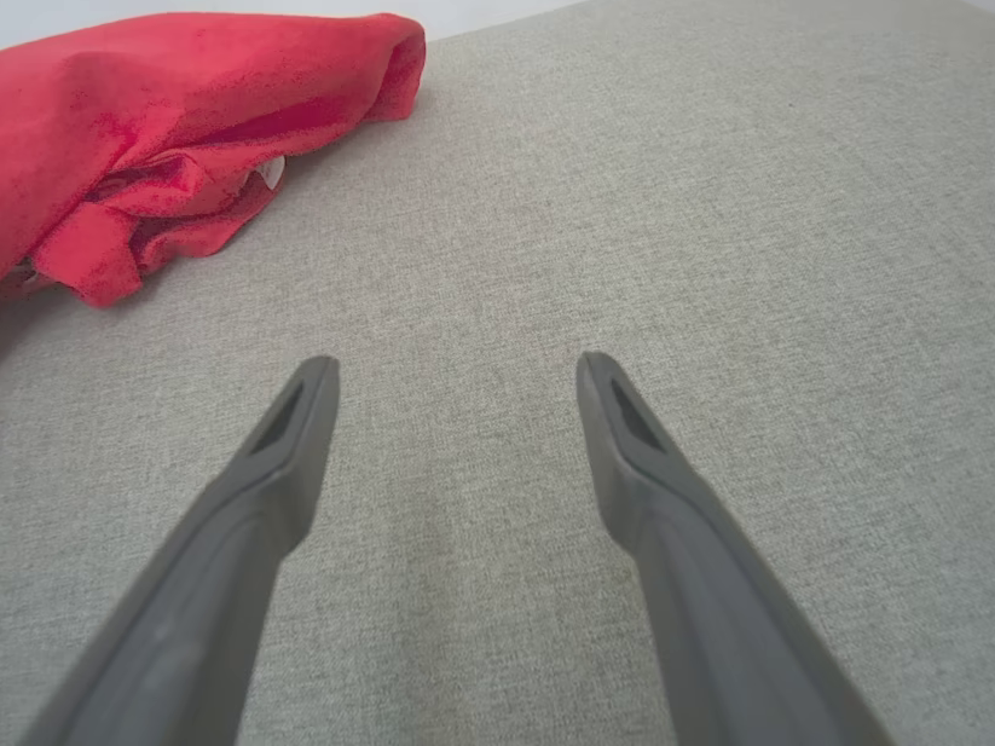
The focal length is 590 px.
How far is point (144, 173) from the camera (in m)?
0.245
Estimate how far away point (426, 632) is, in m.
0.155
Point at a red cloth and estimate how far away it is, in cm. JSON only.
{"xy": [70, 155], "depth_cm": 22.7}
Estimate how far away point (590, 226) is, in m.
0.230
